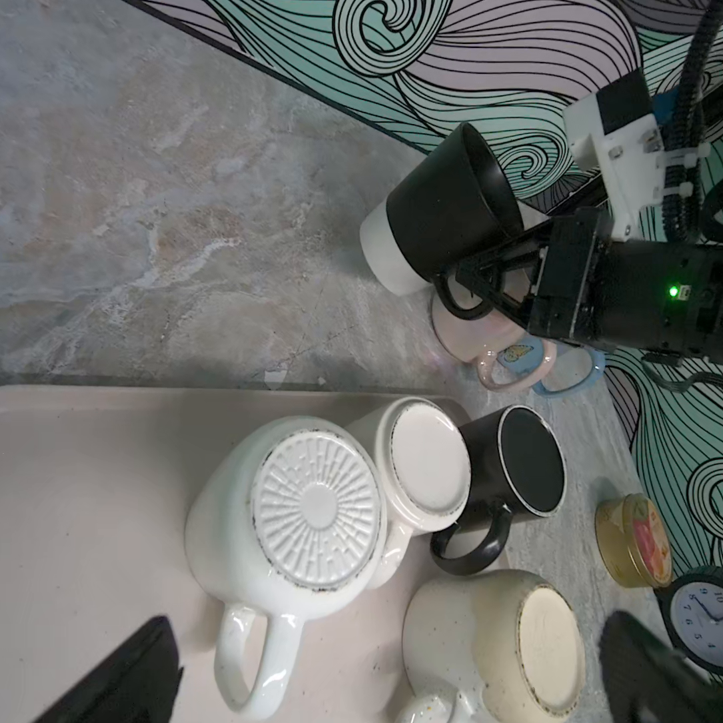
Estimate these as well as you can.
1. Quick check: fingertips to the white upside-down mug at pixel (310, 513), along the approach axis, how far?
roughly 10.7 cm
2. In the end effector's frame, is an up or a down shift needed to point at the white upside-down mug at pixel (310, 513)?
down
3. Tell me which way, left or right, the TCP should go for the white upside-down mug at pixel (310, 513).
left
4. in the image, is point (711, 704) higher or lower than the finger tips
lower
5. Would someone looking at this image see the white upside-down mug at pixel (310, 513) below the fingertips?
no
